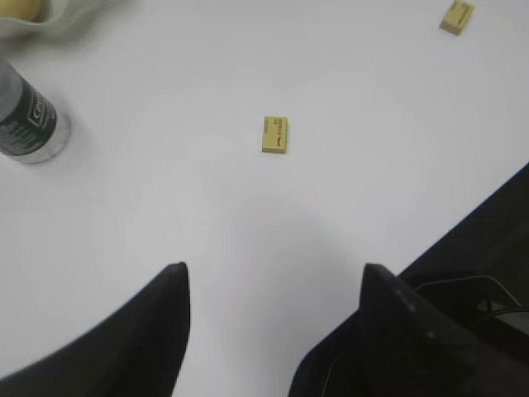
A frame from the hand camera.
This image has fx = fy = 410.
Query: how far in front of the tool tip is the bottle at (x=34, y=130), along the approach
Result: Approx. 22.0 centimeters
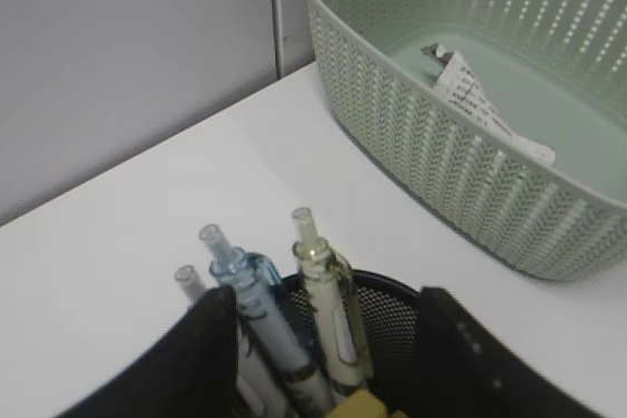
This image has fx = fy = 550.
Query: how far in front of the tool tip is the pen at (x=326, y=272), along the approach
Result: Approx. 3.3 centimeters
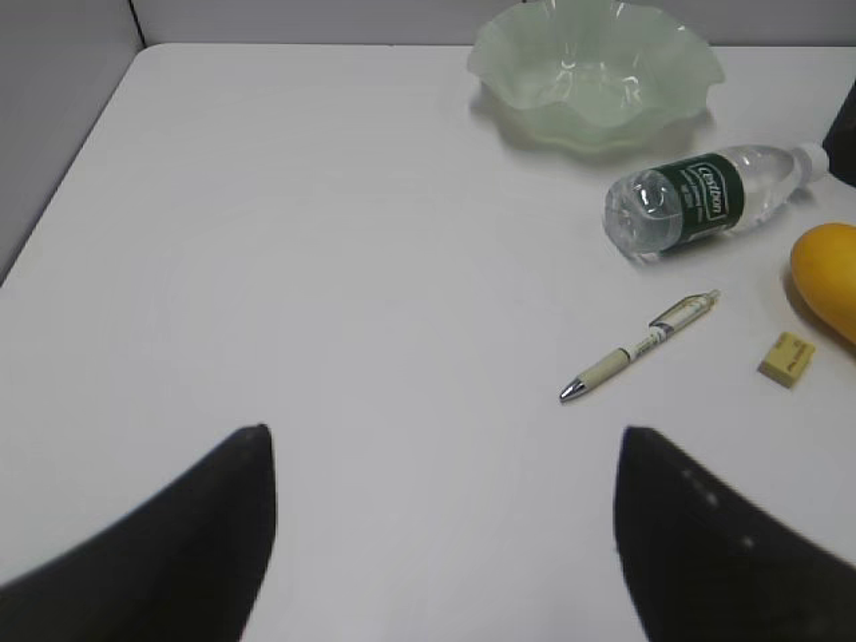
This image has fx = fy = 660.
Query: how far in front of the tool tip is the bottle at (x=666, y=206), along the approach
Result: Approx. 34.4 centimeters
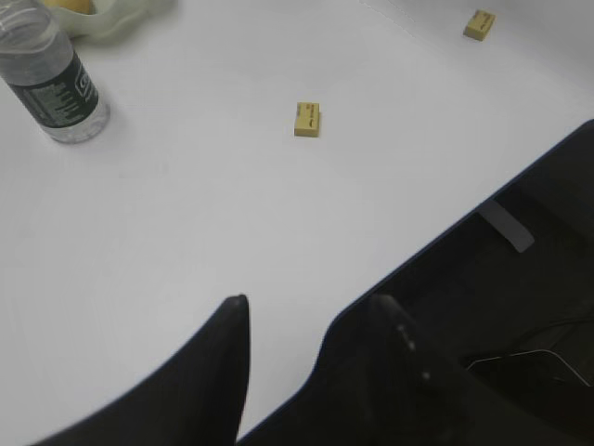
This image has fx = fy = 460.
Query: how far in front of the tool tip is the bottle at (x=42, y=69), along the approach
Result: Approx. 26.3 centimeters
